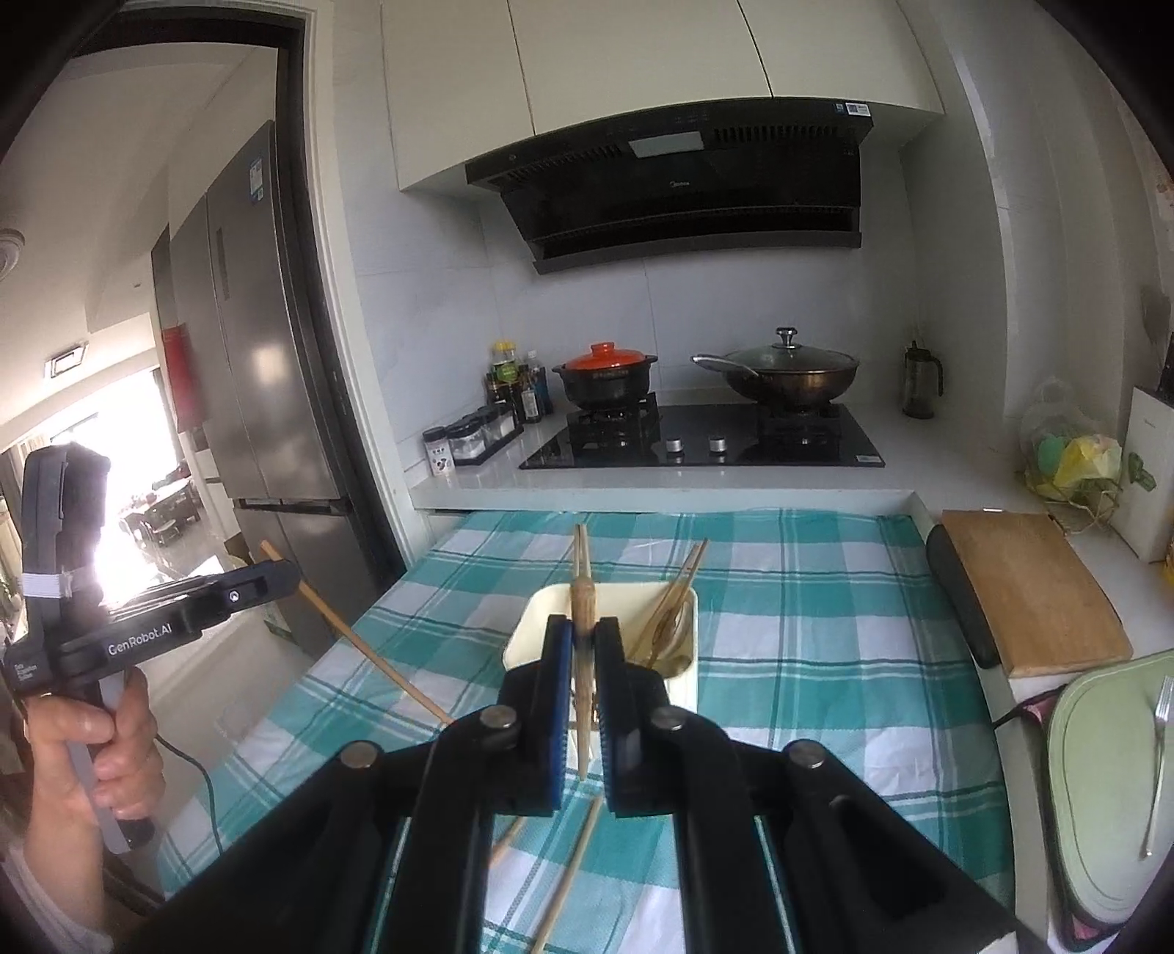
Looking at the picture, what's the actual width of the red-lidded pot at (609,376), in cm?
20
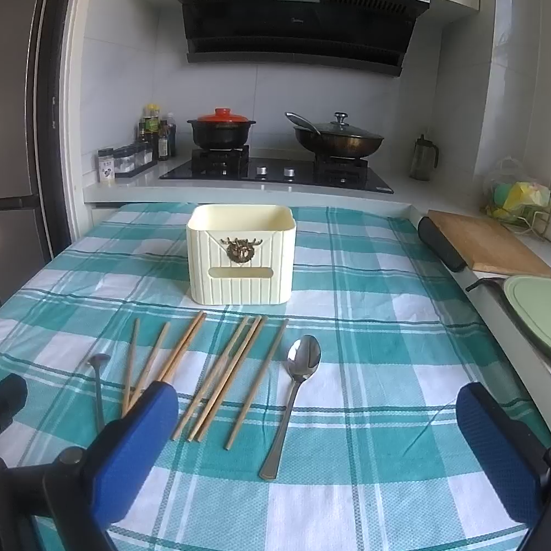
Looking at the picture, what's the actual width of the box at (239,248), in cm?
16
